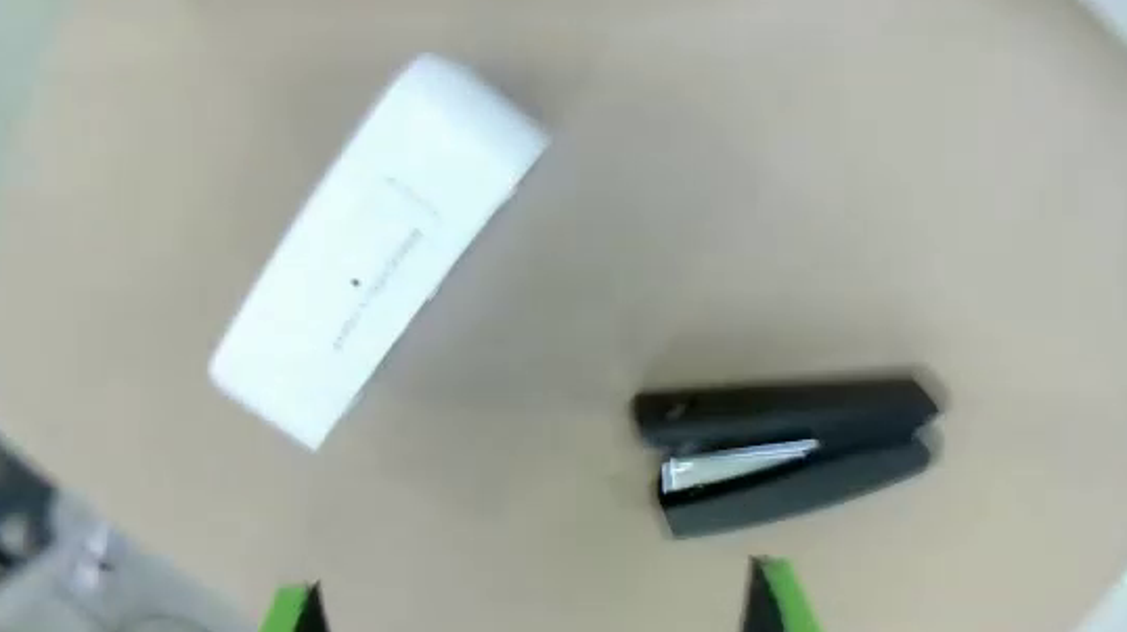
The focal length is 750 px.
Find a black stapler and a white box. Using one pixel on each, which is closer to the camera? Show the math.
Black stapler: pixel (786, 457), depth ~ 27.6 cm
White box: pixel (376, 250), depth ~ 22.5 cm
Comparison: 22.5 < 27.6
Closer: white box
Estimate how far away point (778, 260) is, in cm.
27.6
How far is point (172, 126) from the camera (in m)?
0.294
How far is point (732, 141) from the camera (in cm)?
26.4
